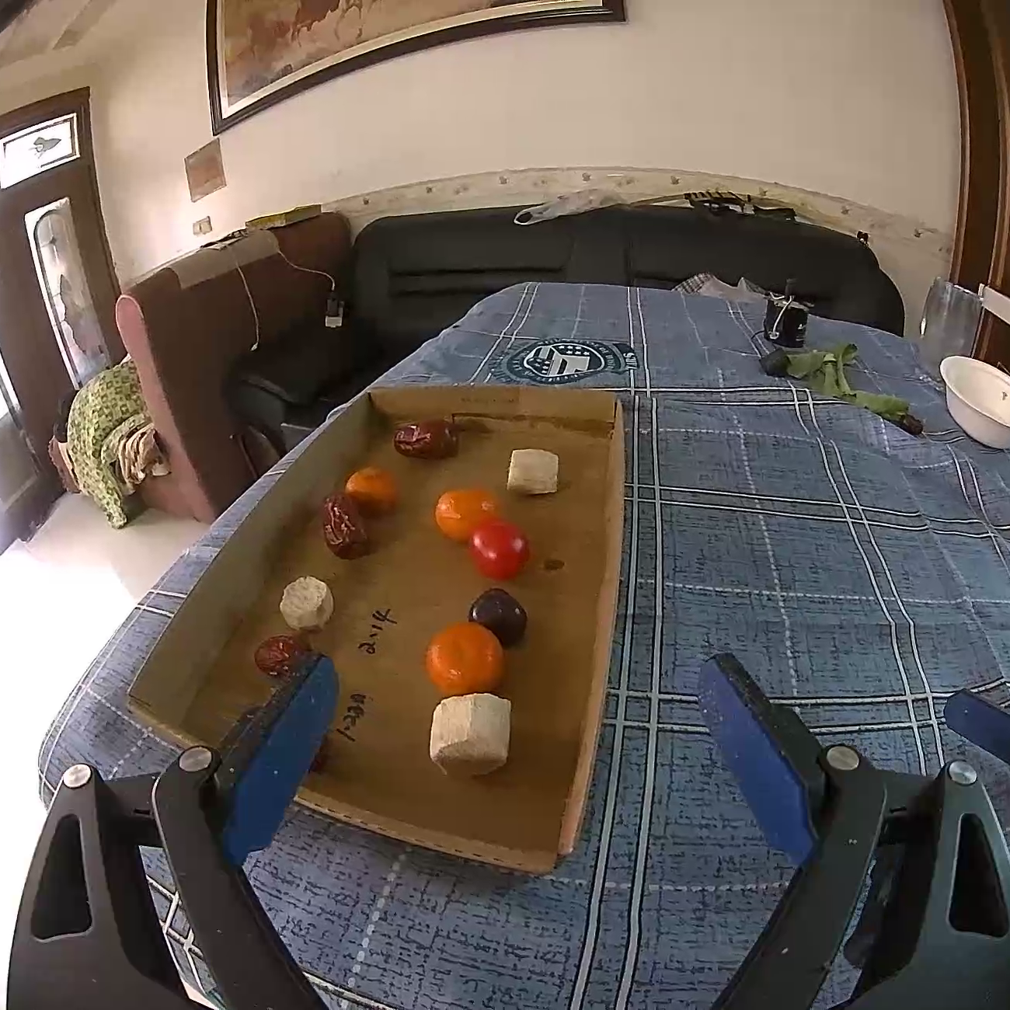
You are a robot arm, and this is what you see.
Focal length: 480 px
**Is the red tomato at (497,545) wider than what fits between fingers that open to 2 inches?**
No.

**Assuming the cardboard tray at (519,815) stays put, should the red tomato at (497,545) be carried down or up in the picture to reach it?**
Down.

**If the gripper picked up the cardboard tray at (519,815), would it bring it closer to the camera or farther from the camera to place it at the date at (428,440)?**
Farther.

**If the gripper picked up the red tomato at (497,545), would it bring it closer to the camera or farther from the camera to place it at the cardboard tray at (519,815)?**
Closer.

